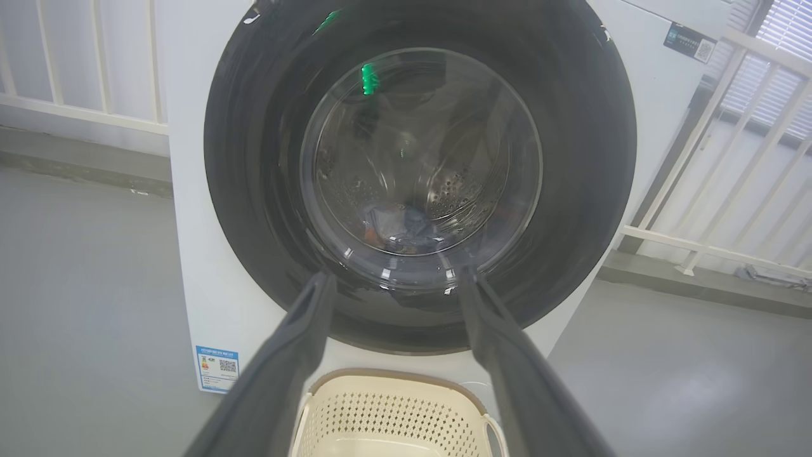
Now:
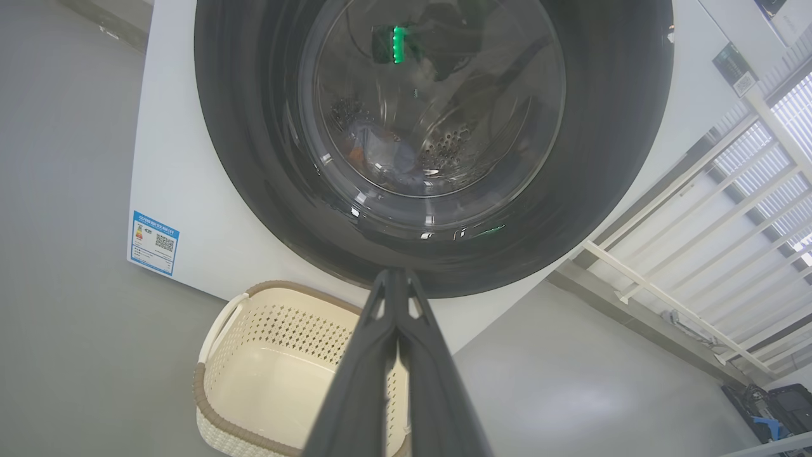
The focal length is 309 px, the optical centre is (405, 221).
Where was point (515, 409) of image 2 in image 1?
[615, 429]
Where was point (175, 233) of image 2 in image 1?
[234, 355]
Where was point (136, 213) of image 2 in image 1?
[198, 347]
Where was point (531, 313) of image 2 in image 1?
[596, 318]
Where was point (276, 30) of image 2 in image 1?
[270, 160]
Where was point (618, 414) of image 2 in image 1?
[731, 399]
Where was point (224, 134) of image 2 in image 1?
[251, 258]
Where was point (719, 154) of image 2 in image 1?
[723, 97]
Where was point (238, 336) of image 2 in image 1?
[313, 435]
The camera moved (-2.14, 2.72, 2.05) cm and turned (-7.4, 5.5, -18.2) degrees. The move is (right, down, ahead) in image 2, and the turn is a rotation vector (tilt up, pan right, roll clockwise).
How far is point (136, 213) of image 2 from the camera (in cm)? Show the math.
Match in image 1: (198, 347)
Lens distortion: too large to triangulate
Depth by eye ≈ 43.7 cm
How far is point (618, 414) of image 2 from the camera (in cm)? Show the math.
Match in image 1: (731, 399)
Lens distortion: too large to triangulate
Depth by eye ≈ 91.6 cm
